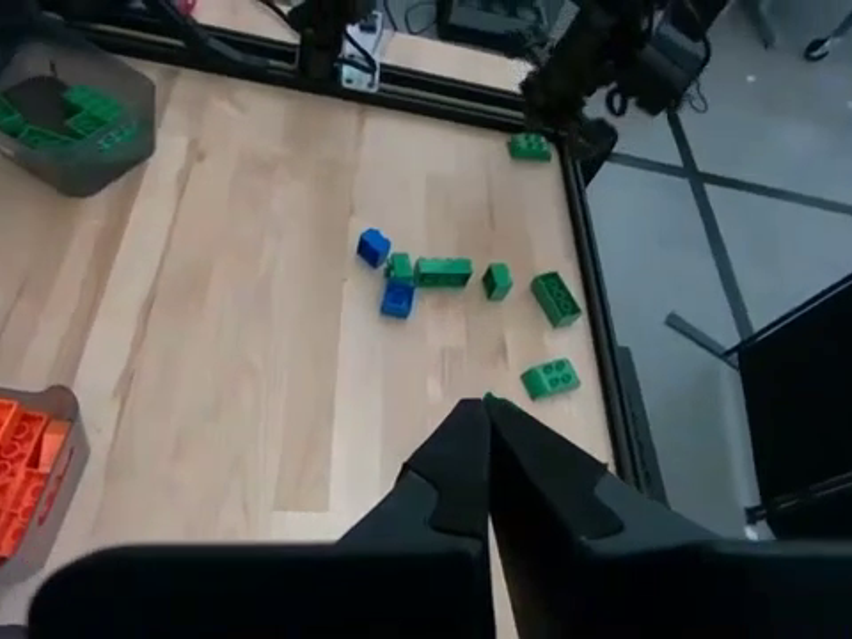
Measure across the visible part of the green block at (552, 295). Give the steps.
Actual size ~ 6.8 cm
Edge pixels: (541, 276), (570, 324)
Size in pixels = sqrt((570 - 541)**2 + (324 - 276)**2) = 56 px
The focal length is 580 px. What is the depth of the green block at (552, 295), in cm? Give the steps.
Depth = focal length * actual size / size in pixels = 580 * 6.8 / 56 = 70.4 cm
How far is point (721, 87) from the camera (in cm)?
291.2
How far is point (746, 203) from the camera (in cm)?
243.6
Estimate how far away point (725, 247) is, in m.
2.236
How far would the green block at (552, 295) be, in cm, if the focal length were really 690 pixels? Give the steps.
Depth = focal length * actual size / size in pixels = 690 * 6.8 / 56 = 83.8 cm
